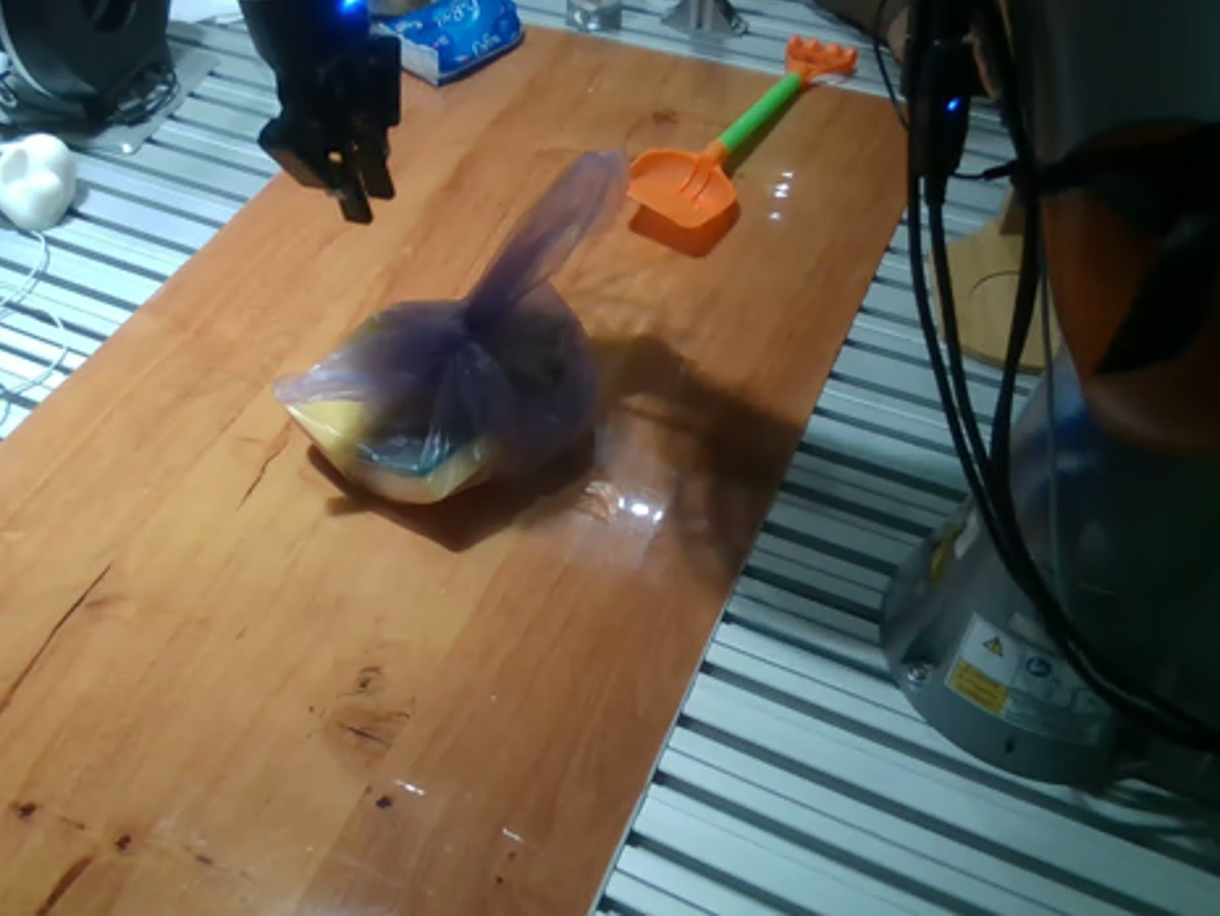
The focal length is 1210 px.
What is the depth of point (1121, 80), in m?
0.474
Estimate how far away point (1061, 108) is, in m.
0.497
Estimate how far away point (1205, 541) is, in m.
0.647
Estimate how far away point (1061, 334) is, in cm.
52.7
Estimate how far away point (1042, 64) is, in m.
0.499
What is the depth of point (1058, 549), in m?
0.666
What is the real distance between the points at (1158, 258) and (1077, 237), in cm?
3.4
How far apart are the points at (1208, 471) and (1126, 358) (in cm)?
6.2
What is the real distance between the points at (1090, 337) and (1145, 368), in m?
0.025
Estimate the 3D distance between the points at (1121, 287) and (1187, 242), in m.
0.030
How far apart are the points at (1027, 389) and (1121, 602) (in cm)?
13.0
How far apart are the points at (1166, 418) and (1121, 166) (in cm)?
10.7
